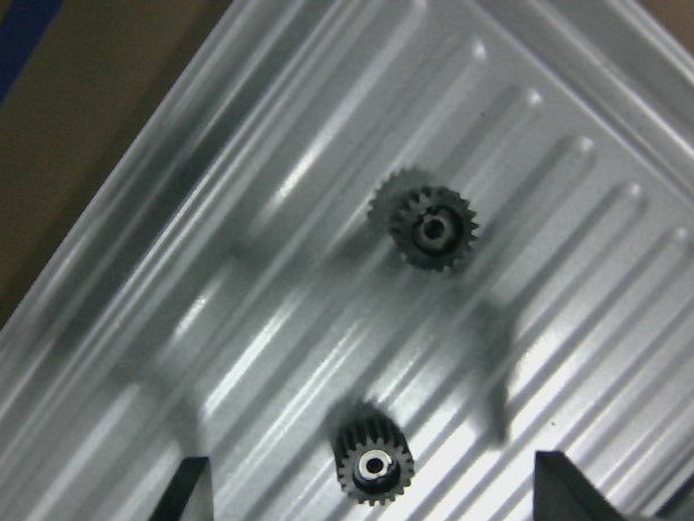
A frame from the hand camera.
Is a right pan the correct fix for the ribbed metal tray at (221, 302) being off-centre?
No.
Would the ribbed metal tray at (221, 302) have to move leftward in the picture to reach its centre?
No.
